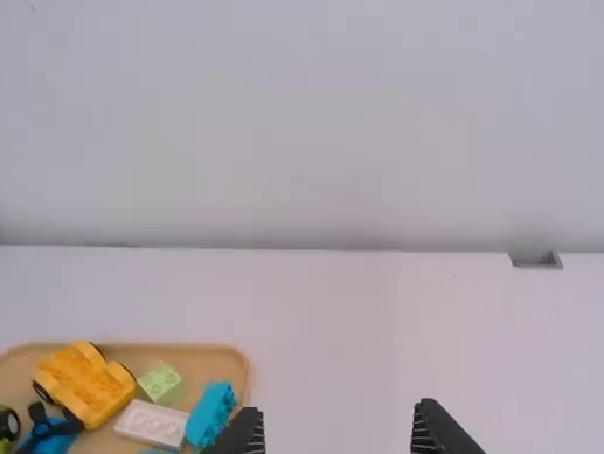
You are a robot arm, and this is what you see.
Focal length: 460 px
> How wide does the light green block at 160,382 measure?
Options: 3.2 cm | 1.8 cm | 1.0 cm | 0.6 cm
3.2 cm
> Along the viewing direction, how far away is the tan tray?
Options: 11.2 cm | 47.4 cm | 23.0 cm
47.4 cm
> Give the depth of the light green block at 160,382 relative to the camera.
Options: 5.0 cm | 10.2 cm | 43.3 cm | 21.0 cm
43.3 cm
